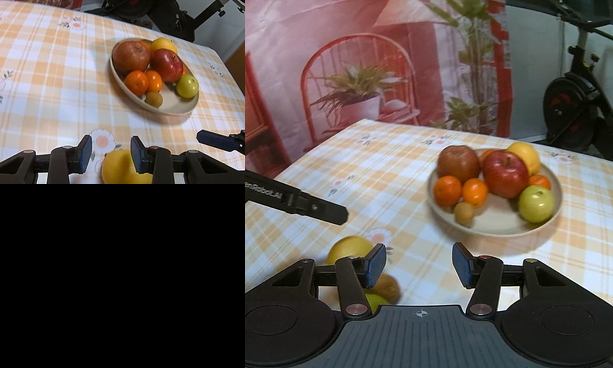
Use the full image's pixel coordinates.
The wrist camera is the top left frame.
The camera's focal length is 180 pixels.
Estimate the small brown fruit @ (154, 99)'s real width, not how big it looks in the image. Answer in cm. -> 2.9 cm.
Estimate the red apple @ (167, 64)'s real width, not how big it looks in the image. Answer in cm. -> 7.2 cm.
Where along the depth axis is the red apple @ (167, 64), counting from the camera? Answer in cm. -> 30.2 cm.
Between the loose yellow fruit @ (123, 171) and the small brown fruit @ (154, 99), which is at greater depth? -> The small brown fruit.
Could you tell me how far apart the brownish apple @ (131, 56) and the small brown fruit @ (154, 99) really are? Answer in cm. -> 7.9 cm.
